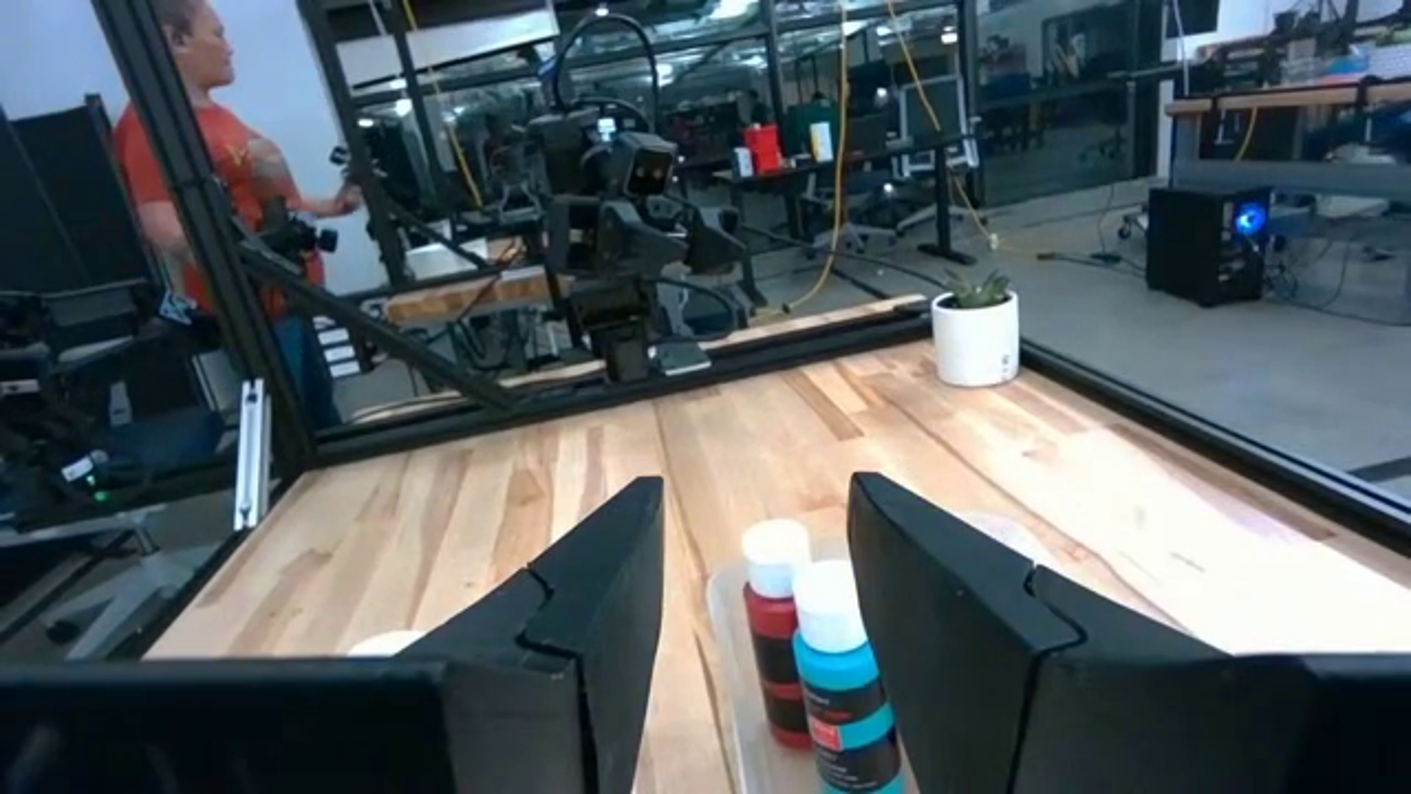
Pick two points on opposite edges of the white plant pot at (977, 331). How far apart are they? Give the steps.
True span ≈ 7.2 cm
Edge pixels: (936, 340), (1018, 338)
Span in the image = √((1018 − 936)² + (340 − 338)²) = 82 px
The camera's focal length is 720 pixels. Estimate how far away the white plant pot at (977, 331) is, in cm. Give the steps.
Depth = focal length × true span ÷ span in the image = 720 × 7.2 ÷ 82 = 63.2 cm
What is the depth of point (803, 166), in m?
4.156
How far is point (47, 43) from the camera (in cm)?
294.5
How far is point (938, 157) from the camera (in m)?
4.585
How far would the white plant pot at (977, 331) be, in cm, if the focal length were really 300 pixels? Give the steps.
Depth = focal length × true span ÷ span in the image = 300 × 7.2 ÷ 82 = 26.3 cm
